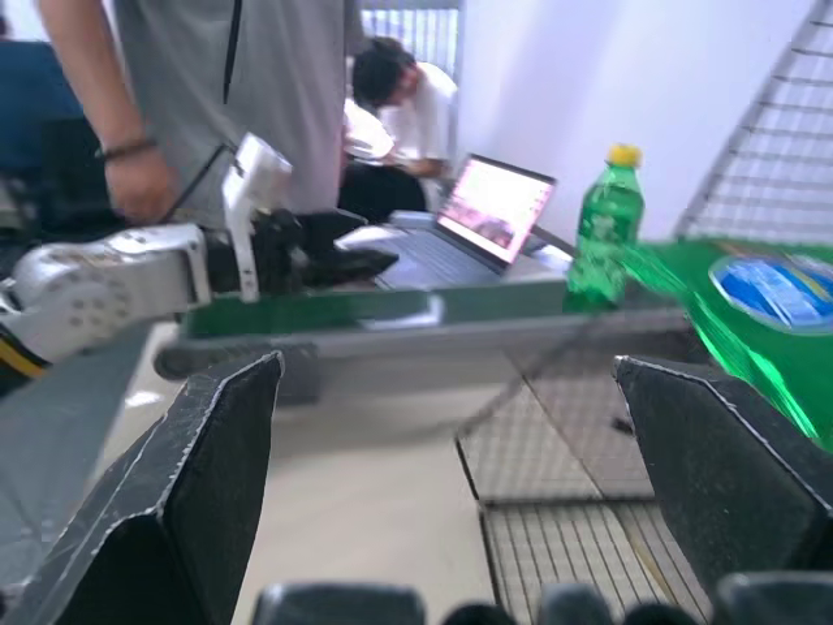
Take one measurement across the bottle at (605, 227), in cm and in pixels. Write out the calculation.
Actual size ≈ 5.9 cm
Endpoints: (580, 222), (637, 234)
Size in the image = √((637 − 580)² + (234 − 222)²) = 58 px
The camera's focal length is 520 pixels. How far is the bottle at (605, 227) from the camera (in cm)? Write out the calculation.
Distance from the camera = focal length × actual size / size in the image = 520 × 5.9 / 58 = 52.9 cm
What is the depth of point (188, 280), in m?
0.372
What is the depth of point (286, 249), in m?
0.409
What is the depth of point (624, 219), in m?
0.515
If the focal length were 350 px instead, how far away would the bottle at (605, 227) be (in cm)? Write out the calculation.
Distance from the camera = focal length × actual size / size in the image = 350 × 5.9 / 58 = 35.6 cm
